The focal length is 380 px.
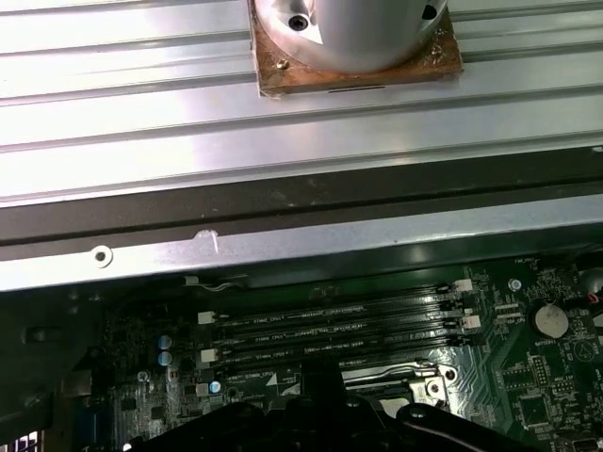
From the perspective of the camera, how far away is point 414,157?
0.272 metres

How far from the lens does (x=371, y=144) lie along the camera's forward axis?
27.5cm

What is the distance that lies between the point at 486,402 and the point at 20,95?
38.0 centimetres

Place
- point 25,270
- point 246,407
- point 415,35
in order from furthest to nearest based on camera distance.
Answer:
1. point 415,35
2. point 246,407
3. point 25,270

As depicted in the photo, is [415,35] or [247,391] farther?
[415,35]

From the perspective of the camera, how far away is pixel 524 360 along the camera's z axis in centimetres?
22.1

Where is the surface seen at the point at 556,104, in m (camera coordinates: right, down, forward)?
(0.199, -0.097, 0.286)

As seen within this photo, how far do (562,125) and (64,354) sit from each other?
1.149 ft

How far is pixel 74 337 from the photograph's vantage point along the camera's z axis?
16.0 centimetres

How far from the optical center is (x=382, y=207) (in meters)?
0.084

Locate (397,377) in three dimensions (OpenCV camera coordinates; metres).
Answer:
(0.056, 0.084, 0.213)

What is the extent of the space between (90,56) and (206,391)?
263 millimetres

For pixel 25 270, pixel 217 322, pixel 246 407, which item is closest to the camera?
pixel 25 270

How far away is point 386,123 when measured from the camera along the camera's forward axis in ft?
0.918

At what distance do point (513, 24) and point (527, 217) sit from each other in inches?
11.90

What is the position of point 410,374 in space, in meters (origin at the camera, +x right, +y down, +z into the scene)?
(0.064, 0.083, 0.214)

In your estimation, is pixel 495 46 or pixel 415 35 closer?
pixel 415 35

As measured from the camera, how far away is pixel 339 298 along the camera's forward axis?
0.739 feet

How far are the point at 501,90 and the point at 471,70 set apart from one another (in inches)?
1.12

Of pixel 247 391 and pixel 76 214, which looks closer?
pixel 76 214

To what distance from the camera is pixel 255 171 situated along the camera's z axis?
26.6 centimetres

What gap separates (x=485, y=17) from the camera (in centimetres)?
30.6

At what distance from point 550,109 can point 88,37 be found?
365 mm
